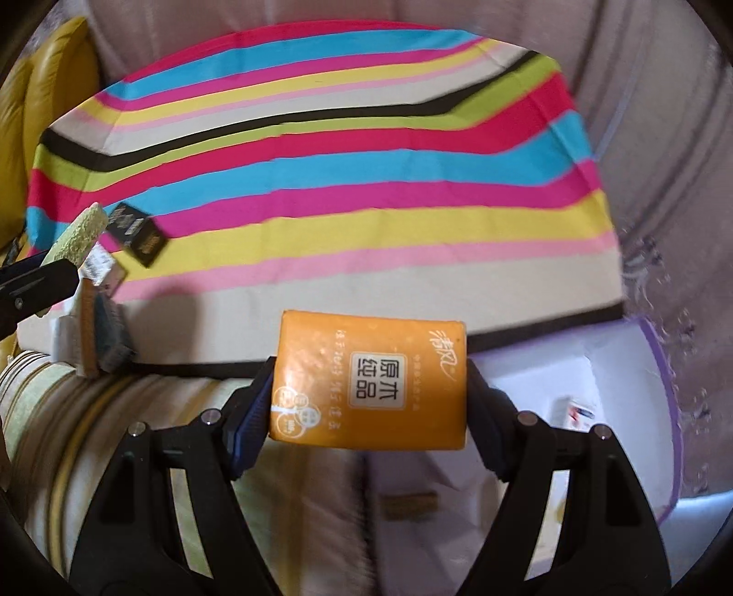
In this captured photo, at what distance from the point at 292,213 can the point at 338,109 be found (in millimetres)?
245

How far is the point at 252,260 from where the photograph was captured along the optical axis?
216 millimetres

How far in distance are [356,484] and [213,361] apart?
4.87 inches

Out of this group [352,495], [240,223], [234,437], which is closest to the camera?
[234,437]

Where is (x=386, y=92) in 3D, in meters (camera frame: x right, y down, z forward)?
(0.027, -0.328, 0.397)

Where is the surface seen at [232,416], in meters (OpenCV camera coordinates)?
(-0.041, 0.039, 0.070)

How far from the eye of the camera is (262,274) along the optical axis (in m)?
0.209

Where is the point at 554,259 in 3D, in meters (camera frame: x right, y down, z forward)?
(0.176, -0.026, 0.230)

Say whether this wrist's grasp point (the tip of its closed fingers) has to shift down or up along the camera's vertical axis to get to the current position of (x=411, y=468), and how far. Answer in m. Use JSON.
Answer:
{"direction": "down", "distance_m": 0.127}

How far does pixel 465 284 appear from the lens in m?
0.210

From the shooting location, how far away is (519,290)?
0.209 meters

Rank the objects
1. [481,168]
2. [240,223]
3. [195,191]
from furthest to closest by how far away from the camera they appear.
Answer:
1. [481,168]
2. [195,191]
3. [240,223]

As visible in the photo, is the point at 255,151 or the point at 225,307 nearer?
the point at 225,307

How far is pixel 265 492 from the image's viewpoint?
10.0 centimetres

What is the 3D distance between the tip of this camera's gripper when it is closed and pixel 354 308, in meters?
0.071

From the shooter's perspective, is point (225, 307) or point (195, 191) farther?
point (195, 191)

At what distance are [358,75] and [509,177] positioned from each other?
0.335m

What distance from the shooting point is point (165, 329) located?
0.179 metres

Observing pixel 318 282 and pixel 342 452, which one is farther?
pixel 318 282

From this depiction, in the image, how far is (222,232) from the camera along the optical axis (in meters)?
0.232

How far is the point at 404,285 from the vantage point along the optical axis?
0.208m

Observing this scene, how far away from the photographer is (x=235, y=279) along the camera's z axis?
206mm

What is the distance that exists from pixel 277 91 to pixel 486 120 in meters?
0.360

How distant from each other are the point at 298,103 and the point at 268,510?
50.2cm

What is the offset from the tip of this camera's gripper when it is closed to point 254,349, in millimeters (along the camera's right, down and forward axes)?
(-80, 6, 48)

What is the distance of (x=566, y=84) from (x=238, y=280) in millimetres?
626

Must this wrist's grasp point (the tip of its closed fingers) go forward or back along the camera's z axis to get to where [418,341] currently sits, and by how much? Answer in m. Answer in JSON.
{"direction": "back", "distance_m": 0.032}
